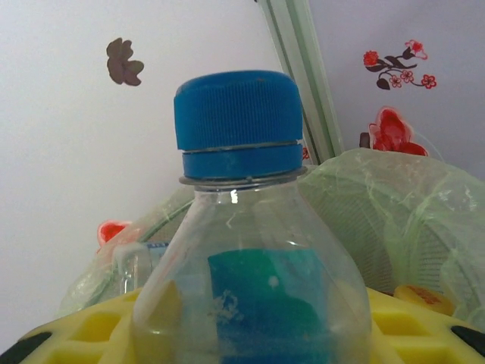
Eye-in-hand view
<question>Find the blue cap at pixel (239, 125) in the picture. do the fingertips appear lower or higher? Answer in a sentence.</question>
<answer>The fingertips are lower in the picture.</answer>
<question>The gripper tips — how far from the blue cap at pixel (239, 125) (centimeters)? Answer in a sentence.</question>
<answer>Measured from the fingertips, the blue cap at pixel (239, 125) is 5.5 cm away.</answer>
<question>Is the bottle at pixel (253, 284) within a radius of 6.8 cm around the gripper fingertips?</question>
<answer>Yep.</answer>
